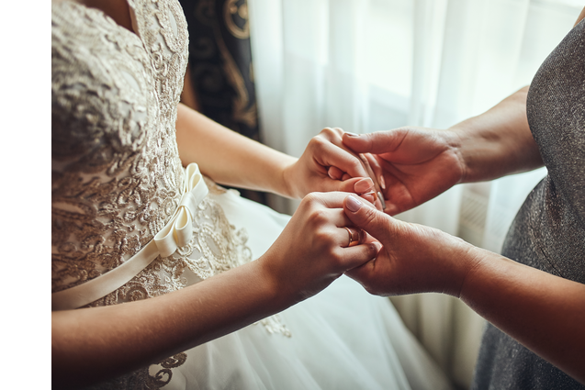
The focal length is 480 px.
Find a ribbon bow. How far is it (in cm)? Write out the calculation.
Pixel: (183, 214)
Endpoints: (164, 256), (198, 167)
Size in the image = sqrt((198 - 164)^2 + (256 - 167)^2) = 95 px
Physical size ≈ 9.0 cm
Depth = focal length * physical size / size in the image = 480 * 9.0 / 95 = 45.5 cm
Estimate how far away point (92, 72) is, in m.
0.321
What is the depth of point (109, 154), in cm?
34.3
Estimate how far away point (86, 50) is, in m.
0.324
